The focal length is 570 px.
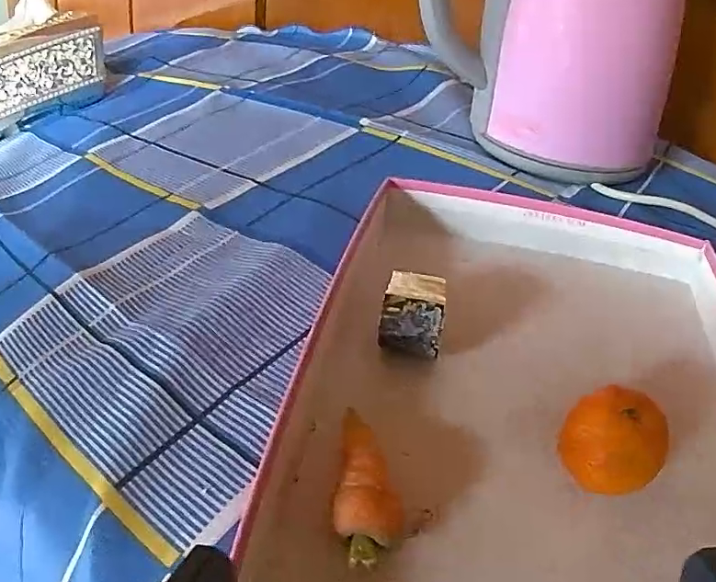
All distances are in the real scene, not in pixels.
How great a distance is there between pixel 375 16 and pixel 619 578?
2.182ft

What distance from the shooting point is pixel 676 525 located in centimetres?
16.7

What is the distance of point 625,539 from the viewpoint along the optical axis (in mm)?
164

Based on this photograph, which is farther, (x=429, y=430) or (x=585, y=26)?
(x=585, y=26)

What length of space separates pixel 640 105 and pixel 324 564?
35.1 cm

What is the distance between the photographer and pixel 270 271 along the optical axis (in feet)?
0.927

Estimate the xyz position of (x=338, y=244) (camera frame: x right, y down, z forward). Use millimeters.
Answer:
(-11, -25, 307)

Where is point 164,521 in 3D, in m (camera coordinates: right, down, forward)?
(-0.069, 0.076, 0.175)

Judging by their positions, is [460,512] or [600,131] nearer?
[460,512]

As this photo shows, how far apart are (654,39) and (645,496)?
299 millimetres

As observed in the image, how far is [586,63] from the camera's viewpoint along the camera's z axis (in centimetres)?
32.9

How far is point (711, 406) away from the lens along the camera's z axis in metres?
0.211

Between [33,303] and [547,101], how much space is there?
335 mm

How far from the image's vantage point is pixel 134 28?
941 mm

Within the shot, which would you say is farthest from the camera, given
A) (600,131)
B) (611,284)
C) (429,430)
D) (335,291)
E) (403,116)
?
(403,116)

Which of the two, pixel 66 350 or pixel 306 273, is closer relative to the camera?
pixel 66 350

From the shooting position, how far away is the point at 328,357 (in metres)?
0.219

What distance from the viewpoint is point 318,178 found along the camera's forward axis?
374mm

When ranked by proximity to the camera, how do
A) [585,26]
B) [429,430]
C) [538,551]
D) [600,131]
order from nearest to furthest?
[538,551], [429,430], [585,26], [600,131]

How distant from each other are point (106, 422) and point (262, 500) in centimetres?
9.1

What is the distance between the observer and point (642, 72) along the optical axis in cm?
32.9

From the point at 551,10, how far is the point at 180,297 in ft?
0.919

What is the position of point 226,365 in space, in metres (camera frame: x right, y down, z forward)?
(-0.056, 0.030, 0.233)
